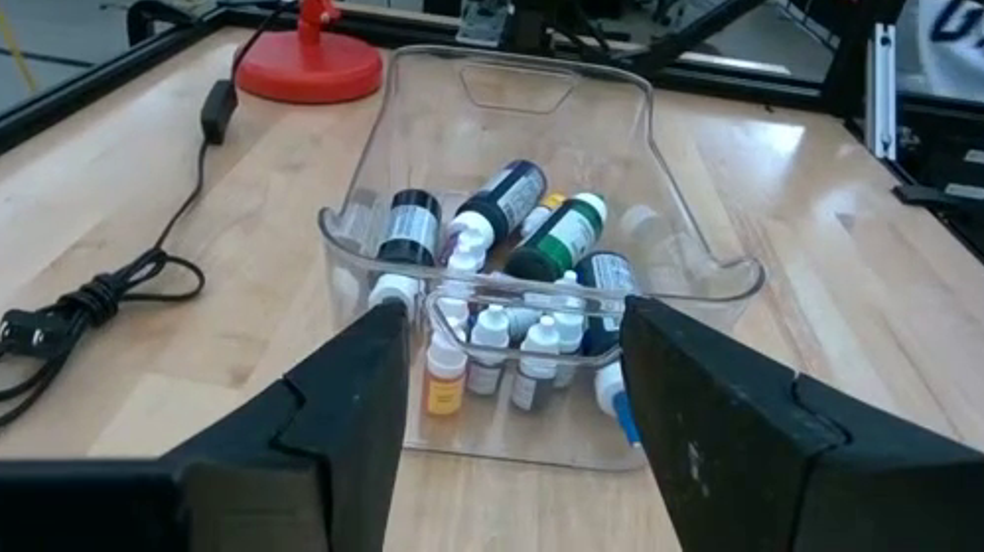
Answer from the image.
Which one is less far from the gripper tips: the white dropper cap at column 470, row 223 or the white-capped bottle at column 492, row 322? The white-capped bottle
